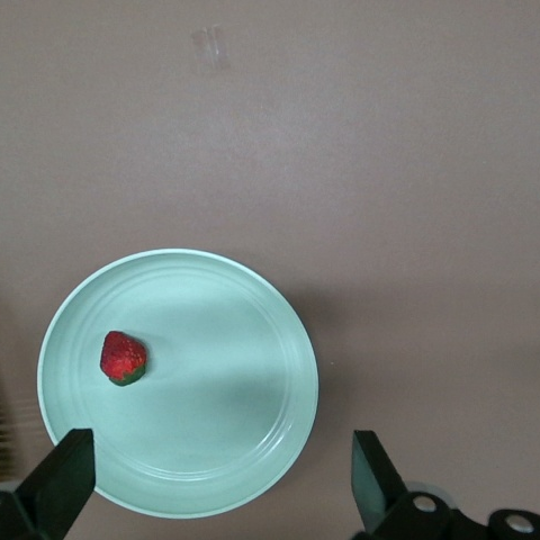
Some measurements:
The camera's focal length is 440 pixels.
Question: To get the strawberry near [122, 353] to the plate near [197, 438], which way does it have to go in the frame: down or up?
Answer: Down.

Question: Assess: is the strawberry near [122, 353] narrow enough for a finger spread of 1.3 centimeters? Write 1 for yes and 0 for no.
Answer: 0

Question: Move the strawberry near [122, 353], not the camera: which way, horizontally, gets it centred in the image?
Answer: Right.

